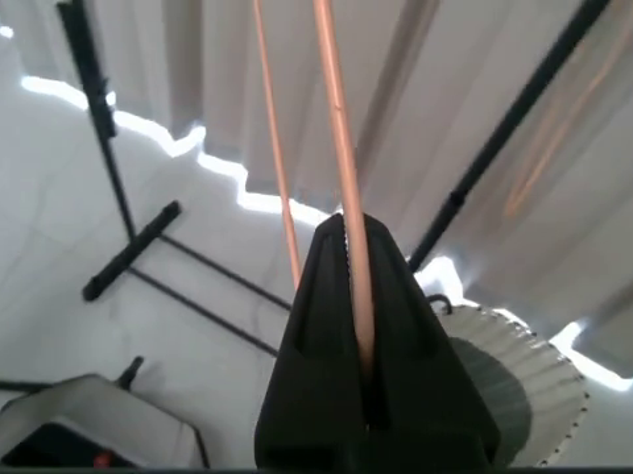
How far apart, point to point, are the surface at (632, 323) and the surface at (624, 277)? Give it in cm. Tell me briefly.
Measured in 3D, the distance from the surface at (632, 323) to the surface at (624, 277) is 19.9 cm.
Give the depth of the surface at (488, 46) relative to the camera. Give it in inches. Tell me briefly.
The camera is separated from the surface at (488, 46) by 31.5 in.
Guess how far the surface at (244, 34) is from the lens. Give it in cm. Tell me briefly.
From the lens, the surface at (244, 34) is about 103.3 cm away.
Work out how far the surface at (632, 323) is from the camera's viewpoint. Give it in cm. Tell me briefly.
The surface at (632, 323) appears at a camera distance of 112.4 cm.
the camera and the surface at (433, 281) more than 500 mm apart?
Yes.
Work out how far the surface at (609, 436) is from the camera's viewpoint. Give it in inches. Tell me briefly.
In this image, the depth of the surface at (609, 436) is roughly 49.1 in.
